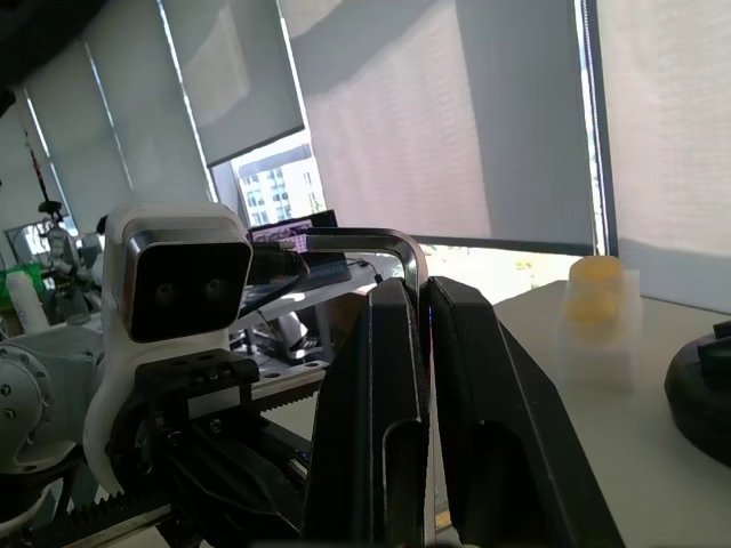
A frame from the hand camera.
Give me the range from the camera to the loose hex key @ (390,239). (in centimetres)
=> 10.4
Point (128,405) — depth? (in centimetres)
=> 15.7
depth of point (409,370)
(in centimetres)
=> 6.5
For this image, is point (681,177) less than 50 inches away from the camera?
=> Yes
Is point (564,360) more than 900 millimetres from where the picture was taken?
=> No
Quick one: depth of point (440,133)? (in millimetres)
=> 1331
